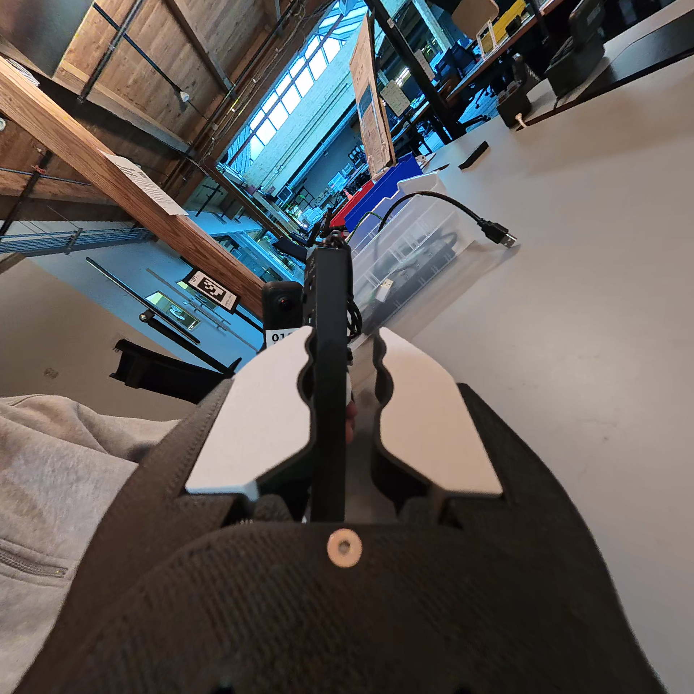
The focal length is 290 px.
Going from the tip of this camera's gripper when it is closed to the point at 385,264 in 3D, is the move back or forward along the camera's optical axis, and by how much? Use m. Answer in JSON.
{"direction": "forward", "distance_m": 0.248}

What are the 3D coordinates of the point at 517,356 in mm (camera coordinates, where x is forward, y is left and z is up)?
(221, -129, -8)

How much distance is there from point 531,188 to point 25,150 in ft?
15.637

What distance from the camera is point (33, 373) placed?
3.768 m

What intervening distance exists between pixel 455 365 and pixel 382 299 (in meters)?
0.178

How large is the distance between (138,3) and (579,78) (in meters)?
3.928

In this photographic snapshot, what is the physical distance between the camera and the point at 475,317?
289 mm

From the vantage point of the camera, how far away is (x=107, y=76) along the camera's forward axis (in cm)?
321.6

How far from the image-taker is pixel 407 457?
2.79 inches

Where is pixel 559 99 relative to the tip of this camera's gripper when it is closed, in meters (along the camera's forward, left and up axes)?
(0.343, -0.357, 0.408)

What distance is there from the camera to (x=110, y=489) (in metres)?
0.303

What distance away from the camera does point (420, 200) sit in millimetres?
355

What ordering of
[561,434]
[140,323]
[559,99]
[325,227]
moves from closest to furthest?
[561,434], [559,99], [325,227], [140,323]

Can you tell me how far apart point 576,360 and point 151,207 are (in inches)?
83.33

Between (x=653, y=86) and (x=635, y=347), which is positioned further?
(x=653, y=86)

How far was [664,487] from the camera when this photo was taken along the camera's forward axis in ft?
0.402

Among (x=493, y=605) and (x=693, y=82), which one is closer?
(x=493, y=605)

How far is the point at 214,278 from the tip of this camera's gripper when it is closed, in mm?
1917

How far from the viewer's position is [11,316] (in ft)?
11.476

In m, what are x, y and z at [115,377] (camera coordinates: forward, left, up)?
(1.204, 0.956, -0.126)

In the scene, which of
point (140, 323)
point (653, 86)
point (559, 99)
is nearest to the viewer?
point (653, 86)

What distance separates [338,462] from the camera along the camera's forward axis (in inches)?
6.88

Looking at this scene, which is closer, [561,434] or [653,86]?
[561,434]

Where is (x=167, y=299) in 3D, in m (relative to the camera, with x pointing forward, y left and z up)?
(4.839, 2.976, 0.796)

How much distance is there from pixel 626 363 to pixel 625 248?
4.09 inches

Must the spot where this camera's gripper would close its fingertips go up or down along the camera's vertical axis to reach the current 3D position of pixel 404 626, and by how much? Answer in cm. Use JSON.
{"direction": "down", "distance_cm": 4.7}

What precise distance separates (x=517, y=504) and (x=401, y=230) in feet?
1.181
